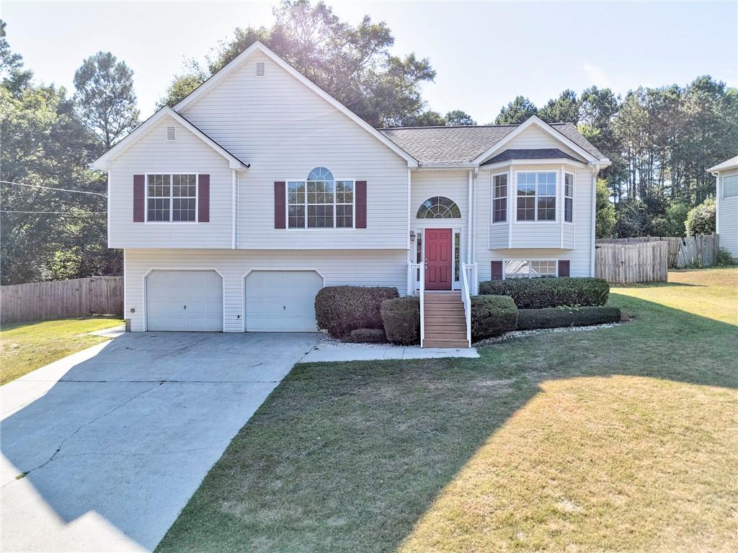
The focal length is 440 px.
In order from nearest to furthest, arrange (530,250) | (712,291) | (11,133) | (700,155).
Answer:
1. (530,250)
2. (712,291)
3. (11,133)
4. (700,155)

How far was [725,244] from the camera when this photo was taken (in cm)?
2602

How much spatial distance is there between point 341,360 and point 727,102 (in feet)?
163

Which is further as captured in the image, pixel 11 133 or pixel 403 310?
pixel 11 133

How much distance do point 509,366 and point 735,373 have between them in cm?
386

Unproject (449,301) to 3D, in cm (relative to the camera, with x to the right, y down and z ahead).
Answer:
(245, 76, 1331)

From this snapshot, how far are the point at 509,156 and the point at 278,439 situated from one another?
11.8 metres

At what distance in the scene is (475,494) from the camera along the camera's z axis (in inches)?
184

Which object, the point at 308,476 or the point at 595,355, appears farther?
the point at 595,355

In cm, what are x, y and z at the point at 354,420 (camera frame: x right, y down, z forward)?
(-22, 225, 682)

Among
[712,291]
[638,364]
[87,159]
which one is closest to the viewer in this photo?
[638,364]

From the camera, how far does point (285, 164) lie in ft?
45.6

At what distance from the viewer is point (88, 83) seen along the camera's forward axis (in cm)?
3353

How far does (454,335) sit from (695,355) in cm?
523

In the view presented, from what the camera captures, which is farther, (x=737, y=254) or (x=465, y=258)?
(x=737, y=254)

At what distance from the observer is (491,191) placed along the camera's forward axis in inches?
580

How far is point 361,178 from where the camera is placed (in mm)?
13734

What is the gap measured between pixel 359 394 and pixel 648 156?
5064 cm

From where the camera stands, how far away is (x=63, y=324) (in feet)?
58.9

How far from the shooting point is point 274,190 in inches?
547

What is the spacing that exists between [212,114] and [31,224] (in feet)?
60.9

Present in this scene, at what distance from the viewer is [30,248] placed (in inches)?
1000

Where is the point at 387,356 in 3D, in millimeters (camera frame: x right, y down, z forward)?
(446, 1949, 10594)
